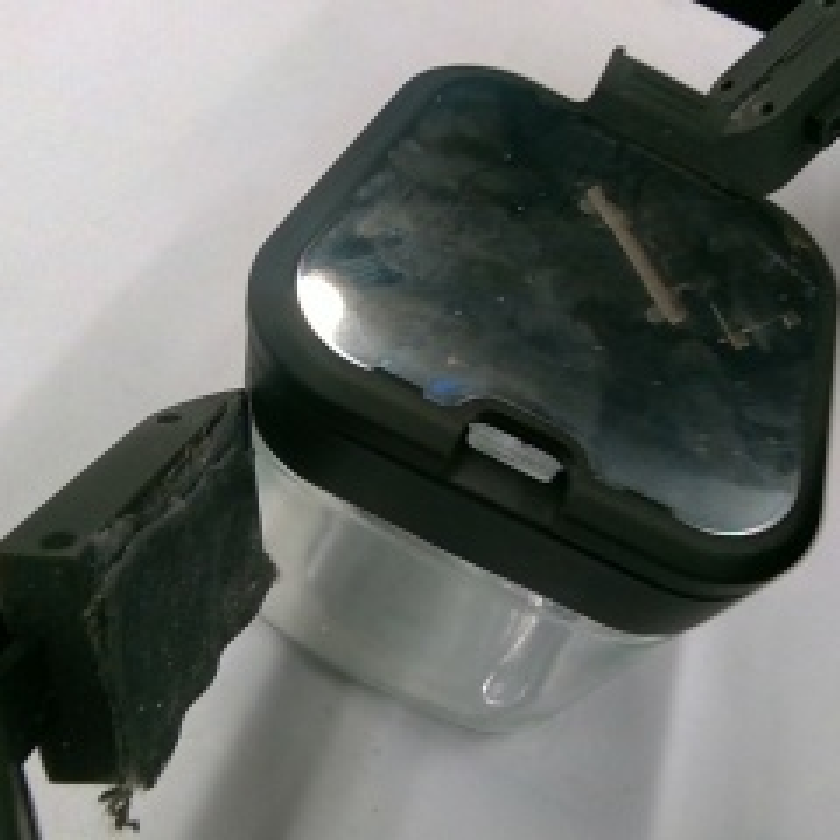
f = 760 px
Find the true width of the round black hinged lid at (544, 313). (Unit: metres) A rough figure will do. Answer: 0.07
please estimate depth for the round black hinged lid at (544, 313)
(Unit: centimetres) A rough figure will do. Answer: 10
